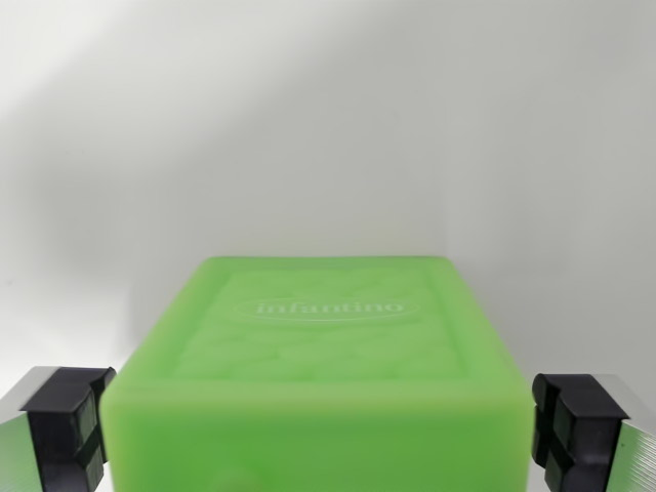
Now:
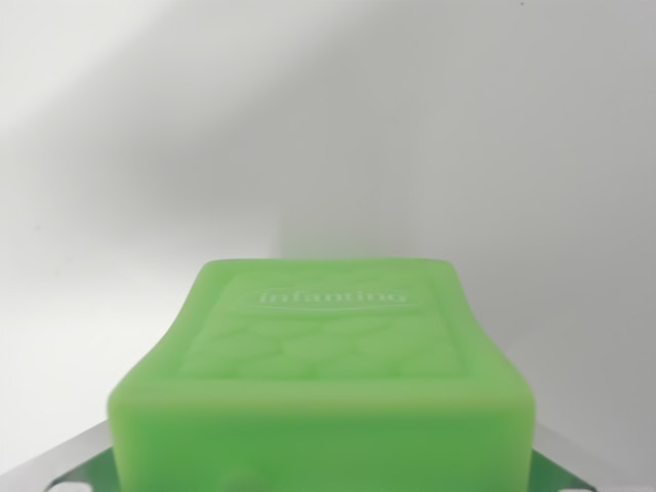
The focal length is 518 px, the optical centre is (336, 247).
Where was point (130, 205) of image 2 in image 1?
[81, 219]
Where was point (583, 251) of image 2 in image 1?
[626, 274]
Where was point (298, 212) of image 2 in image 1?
[284, 227]
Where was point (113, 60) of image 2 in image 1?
[55, 44]
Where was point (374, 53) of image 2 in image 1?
[376, 34]
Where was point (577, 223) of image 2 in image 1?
[619, 241]
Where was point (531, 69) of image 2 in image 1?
[568, 53]
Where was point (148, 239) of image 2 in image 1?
[103, 259]
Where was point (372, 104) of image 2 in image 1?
[373, 96]
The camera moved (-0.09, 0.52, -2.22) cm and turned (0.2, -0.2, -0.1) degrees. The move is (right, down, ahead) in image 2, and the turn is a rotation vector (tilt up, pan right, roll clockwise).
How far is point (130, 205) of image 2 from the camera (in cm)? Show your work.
Match in image 1: (81, 219)
Lens distortion: small
Without the rotation = (81, 219) rotated by (-0.2, 0.2, 0.1) degrees = (83, 220)
Parallax in x = 83 - 130 = -47 px
Pixels from centre = 83 - 336 = -253 px
Depth = (focal length × move right - pixels from centre × move ahead) / parallax = (518 × (-0.09) - (-253) × (-2.22)) / (-47) = (-46.62 - 561.66) / (-47) = -608.28 / (-47) = 12.9 cm
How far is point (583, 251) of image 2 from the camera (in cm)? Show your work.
Match in image 1: (626, 274)
Lens distortion: small
Without the rotation = (626, 274) rotated by (-0.2, 0.2, 0.1) degrees = (628, 276)
Parallax in x = 628 - 583 = 45 px
Pixels from centre = 628 - 336 = 292 px
Depth = (focal length × move right - pixels from centre × move ahead) / parallax = (518 × (-0.09) - 292 × (-2.22)) / 45 = (-46.62 - (-648.24)) / 45 = 601.62 / 45 = 13.4 cm
